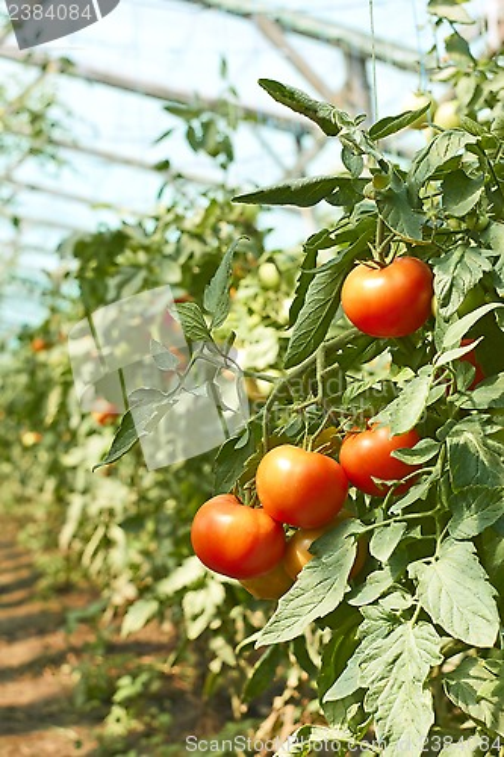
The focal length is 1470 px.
Input: open gripper how much for the red tomato near (300, 486) (centimetres)?
Output: 6.9 cm
Input: What's the actual width across the ripe red tomato near (236, 538) (centimetres)?
Output: 7.4 cm
Input: So how long's the green leaf near (324, 297) (centimetres)?
Output: 13.1 cm
